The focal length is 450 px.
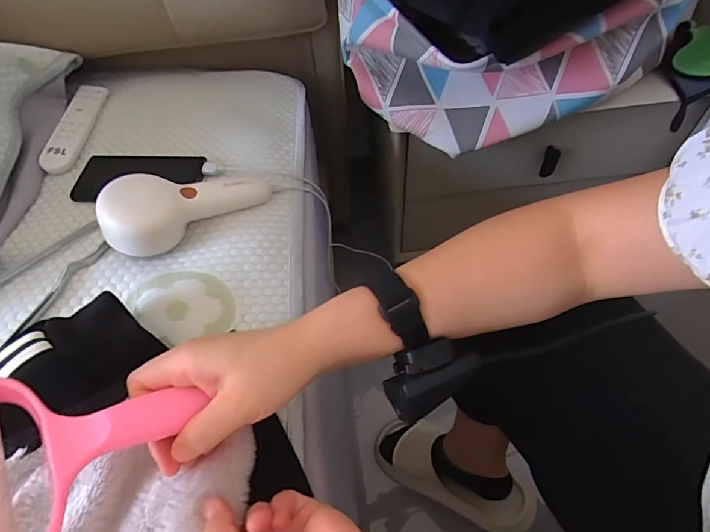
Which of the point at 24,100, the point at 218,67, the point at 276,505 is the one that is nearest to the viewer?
the point at 276,505

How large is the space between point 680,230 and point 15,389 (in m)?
0.39

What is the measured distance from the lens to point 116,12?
57.6cm

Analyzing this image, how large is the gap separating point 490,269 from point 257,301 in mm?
226

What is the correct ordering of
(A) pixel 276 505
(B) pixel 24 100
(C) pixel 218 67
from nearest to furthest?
(A) pixel 276 505
(B) pixel 24 100
(C) pixel 218 67

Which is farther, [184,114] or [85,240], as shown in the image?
[184,114]

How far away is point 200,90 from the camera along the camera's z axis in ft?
2.05

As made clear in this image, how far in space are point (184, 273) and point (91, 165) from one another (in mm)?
218

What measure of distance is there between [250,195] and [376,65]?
0.26 m

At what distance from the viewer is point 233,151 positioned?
0.54 metres

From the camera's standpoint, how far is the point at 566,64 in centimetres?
53.6

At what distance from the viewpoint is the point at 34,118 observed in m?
0.55

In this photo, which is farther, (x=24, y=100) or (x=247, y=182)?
(x=24, y=100)

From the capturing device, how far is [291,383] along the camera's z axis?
0.29 meters

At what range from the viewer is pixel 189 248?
46.6 cm

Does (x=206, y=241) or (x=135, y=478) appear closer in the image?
(x=135, y=478)

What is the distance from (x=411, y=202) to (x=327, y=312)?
1.577ft

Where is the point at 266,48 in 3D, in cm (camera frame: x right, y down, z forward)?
(-12.9, -31.7, 64.8)

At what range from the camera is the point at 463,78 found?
55.5 cm

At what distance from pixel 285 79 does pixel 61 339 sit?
469 millimetres

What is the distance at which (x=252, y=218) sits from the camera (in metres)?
0.48

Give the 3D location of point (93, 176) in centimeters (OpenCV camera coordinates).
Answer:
(-30.8, -10.6, 52.3)

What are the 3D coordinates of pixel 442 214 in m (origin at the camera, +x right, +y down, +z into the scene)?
(0.154, -0.091, 0.785)
